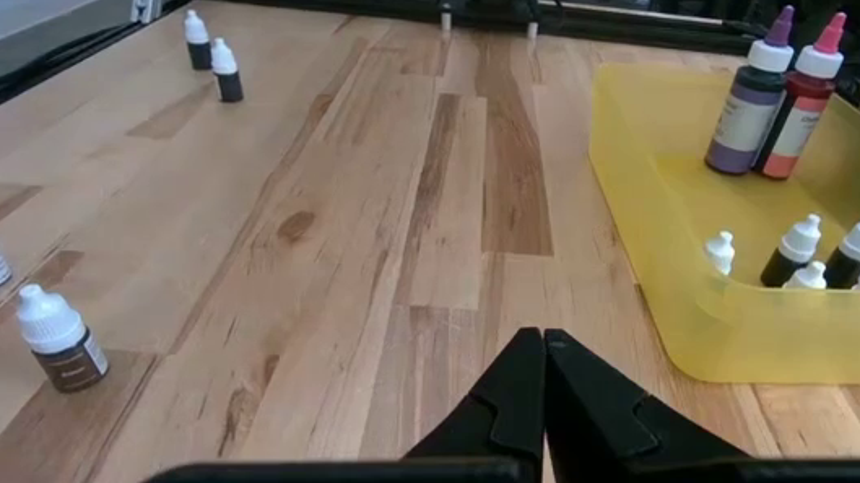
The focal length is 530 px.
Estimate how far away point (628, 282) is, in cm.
30.4
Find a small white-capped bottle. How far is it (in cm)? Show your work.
Location: (56, 332)
Edge pixels: (26, 287), (88, 384)
Apparent size = √((88 - 26)² + (384 - 287)²) = 115 px
True size ≈ 4.6 cm
Distance from the camera = focal length · true size / apparent size = 530 · 4.6 / 115 = 21.2 cm
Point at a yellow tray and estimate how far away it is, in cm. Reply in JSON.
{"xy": [745, 332], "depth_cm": 22.7}
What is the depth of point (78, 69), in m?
0.469
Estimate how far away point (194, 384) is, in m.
0.225
